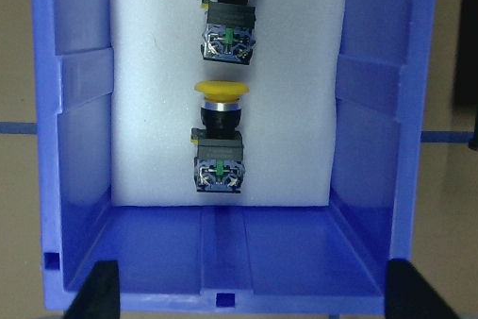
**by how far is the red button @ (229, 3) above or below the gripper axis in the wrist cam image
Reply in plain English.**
The TCP, moving up or down in the tool frame to center on the red button @ (229, 3), needs to go 11.6 cm up.

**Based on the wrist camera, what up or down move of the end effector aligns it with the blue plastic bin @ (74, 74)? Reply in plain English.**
To line the gripper up with the blue plastic bin @ (74, 74) in its own frame, it must move 6.9 cm up.

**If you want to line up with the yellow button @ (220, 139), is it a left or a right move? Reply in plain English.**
To center on the yellow button @ (220, 139), the arm must translate left.

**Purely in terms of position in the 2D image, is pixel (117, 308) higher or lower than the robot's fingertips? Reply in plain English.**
In the 2D image, pixel (117, 308) appears lower than the robot's fingertips.

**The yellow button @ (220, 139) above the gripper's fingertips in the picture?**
Yes.

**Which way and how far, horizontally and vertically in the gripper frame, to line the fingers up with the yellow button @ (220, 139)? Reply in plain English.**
To center the yellow button @ (220, 139) on the tool axis, the gripper moves 1.4 cm left and 2.2 cm up.

